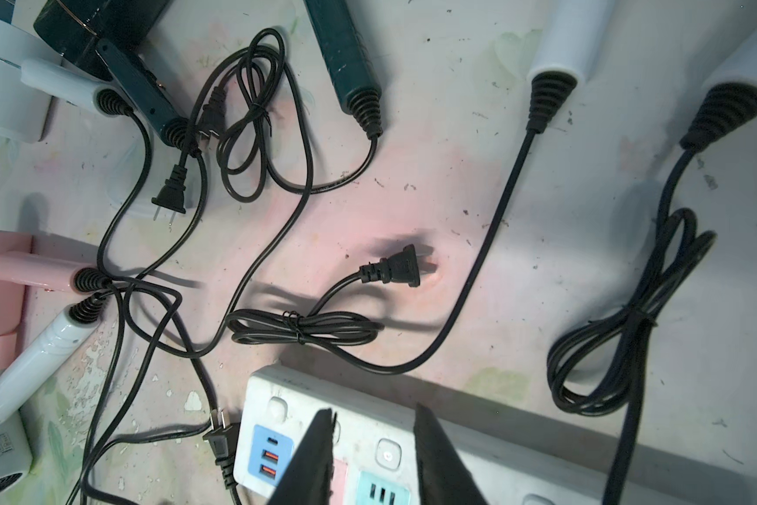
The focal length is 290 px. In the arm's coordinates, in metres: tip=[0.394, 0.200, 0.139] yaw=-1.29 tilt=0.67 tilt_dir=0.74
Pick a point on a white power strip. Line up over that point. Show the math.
White power strip: at (517, 475)
Going straight down, the gripper lands at: (423, 352)
Offset right in the picture ≈ 0.053 m
Offset up in the picture ≈ -0.053 m
Picture right, in the arm's axes = (cos(yaw), sin(yaw)) = (cos(-1.29), sin(-1.29)) = (0.277, -0.961)
Picture up, in the arm's axes = (-sin(yaw), cos(yaw)) = (0.961, 0.277)
Move = offset right * picture right + offset up * picture up = 0.053 * (0.277, -0.961) + (-0.053) * (0.961, 0.277) = (-0.036, -0.066) m
Target = tip + move = (0.394, 0.200) + (-0.036, -0.066) = (0.358, 0.134) m
Length of the move = sqrt((-0.036)^2 + (-0.066)^2) = 0.075 m
Lined up to begin with (within 0.02 m)? 0.075 >= 0.02, so no
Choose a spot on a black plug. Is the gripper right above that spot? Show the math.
Black plug: at (395, 269)
Going straight down, the gripper lands at: (423, 352)
Offset right in the picture ≈ -0.015 m
Offset up in the picture ≈ 0.053 m
Picture right, in the arm's axes = (cos(yaw), sin(yaw)) = (cos(-1.29), sin(-1.29)) = (0.277, -0.961)
Picture up, in the arm's axes = (-sin(yaw), cos(yaw)) = (0.961, 0.277)
Move = offset right * picture right + offset up * picture up = -0.015 * (0.277, -0.961) + 0.053 * (0.961, 0.277) = (0.047, 0.029) m
Target = tip + move = (0.394, 0.200) + (0.047, 0.029) = (0.441, 0.229) m
Length of the move = sqrt(0.047^2 + 0.029^2) = 0.055 m
Lined up (within 0.02 m)? 0.055 >= 0.02, so no
